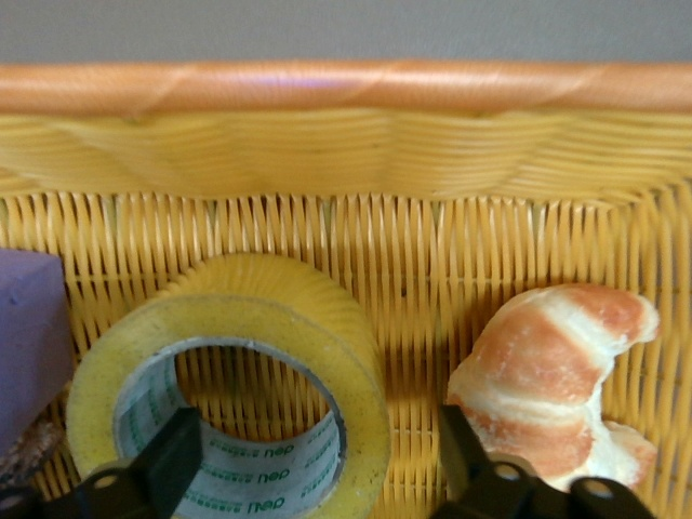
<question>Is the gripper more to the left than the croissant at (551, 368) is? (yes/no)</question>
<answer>yes</answer>
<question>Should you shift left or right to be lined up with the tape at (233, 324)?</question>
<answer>left</answer>
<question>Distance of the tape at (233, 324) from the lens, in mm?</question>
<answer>~130 mm</answer>
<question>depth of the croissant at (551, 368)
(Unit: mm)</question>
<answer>~144 mm</answer>
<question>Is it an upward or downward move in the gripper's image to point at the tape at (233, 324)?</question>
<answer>up</answer>
